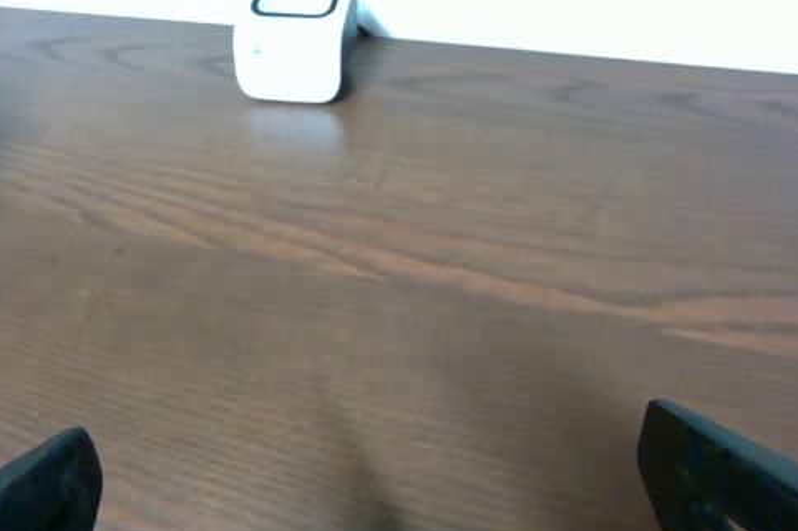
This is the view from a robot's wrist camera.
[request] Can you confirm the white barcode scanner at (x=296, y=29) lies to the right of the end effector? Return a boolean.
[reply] false
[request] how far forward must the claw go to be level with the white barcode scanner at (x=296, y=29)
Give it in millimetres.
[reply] 378 millimetres
